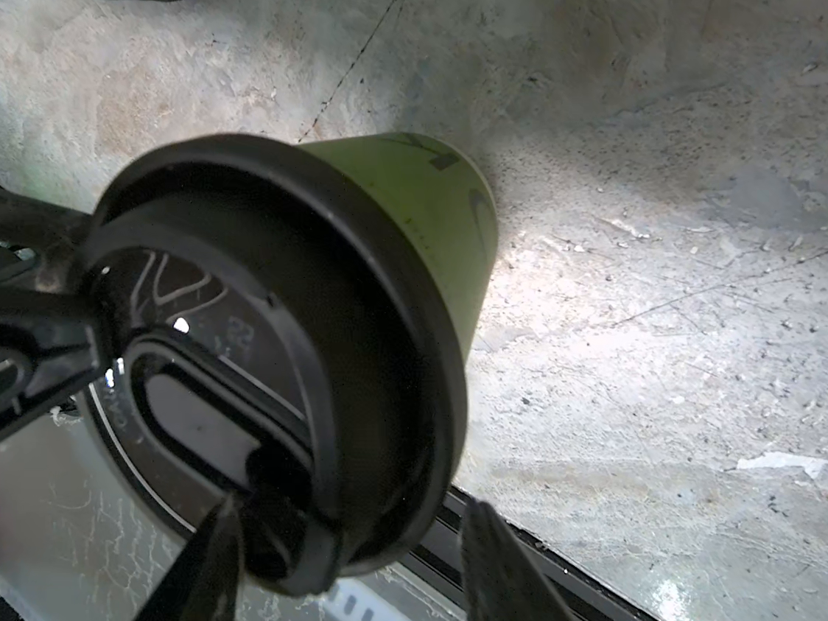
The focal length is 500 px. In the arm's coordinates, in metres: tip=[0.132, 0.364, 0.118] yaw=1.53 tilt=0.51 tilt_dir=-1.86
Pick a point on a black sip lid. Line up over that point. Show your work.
Black sip lid: pixel (283, 390)
Spot straight below the gripper: (344, 530)
Offset right in the image ≈ -0.005 m
Offset up in the image ≈ 0.034 m
Image right, in the arm's axes = (cos(yaw), sin(yaw)) = (cos(1.53), sin(1.53)) = (0.041, 0.999)
Image up, in the arm's axes = (-sin(yaw), cos(yaw)) = (-0.999, 0.041)
Move = offset right × image right + offset up × image up = -0.005 × (0.041, 0.999) + 0.034 × (-0.999, 0.041) = (-0.034, -0.004) m
Goal = tip + move = (0.132, 0.364) + (-0.034, -0.004) = (0.098, 0.360) m
Length of the move = √((-0.034)² + (-0.004)²) = 0.034 m
Lined up before the move (within 0.02 m)? 0.034 ≥ 0.02, so no
